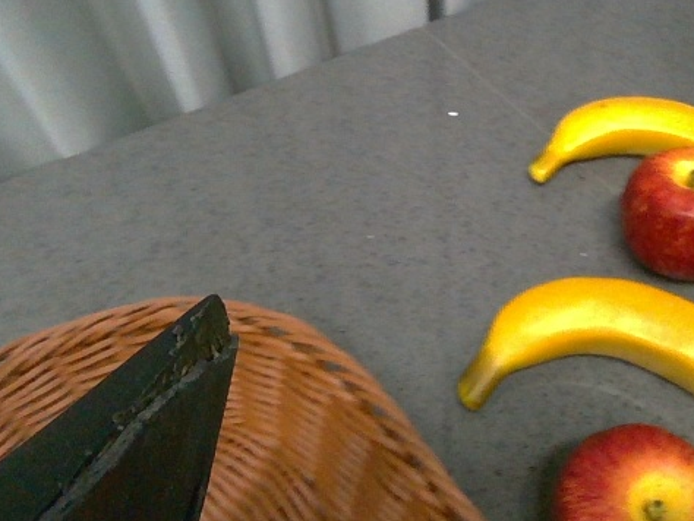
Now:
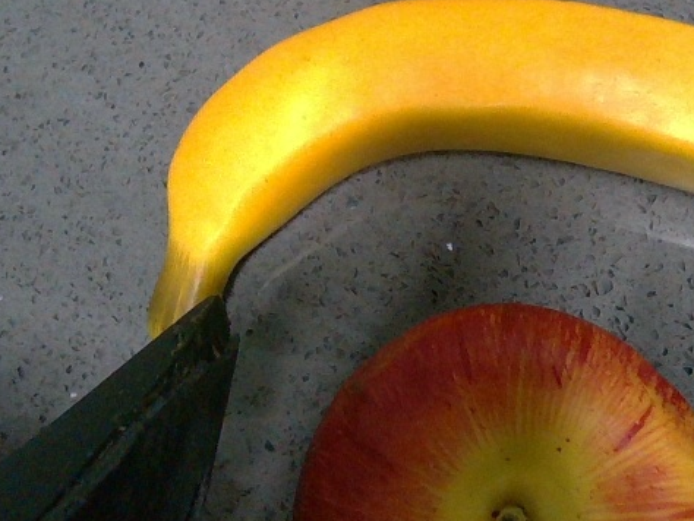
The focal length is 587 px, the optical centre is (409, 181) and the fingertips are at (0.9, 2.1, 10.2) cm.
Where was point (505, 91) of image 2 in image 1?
[680, 346]
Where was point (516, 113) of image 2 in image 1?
[681, 358]
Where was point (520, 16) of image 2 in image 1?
out of view
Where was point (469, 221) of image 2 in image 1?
[632, 405]
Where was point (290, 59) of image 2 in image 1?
[577, 288]
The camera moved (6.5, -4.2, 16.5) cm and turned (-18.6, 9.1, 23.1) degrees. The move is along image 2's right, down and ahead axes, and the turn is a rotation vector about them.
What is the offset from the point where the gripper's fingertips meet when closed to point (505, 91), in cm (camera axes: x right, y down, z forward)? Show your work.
Match in image 1: (680, 346)
Lens distortion: too large to triangulate
Depth by eye ≈ 14.0 cm
Right of the camera = (x − centre x) × depth / focal length = (505 − 409) × 14.0 / 587 = 2.3 cm
Down from the camera = (y − centre y) × depth / focal length = (91 − 181) × 14.0 / 587 = -2.1 cm
Offset = (right, down, depth) − fingertips = (2.3, -2.1, 14.0) − (0.9, 2.1, 10.2) = (1.4, -4.2, 3.8) cm
If I closed now, would that point be between the fingertips? no
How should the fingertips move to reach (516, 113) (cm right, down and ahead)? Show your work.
Match in image 1: (681, 358)
Lens distortion: too large to triangulate
Depth by eye ≈ 14.1 cm
Right of the camera = (x − centre x) × depth / focal length = (516 − 409) × 14.1 / 587 = 2.6 cm
Down from the camera = (y − centre y) × depth / focal length = (113 − 181) × 14.1 / 587 = -1.6 cm
Offset = (right, down, depth) − fingertips = (2.6, -1.6, 14.1) − (0.9, 2.1, 10.2) = (1.7, -3.7, 3.9) cm
If I closed now, would that point be between the fingertips? no
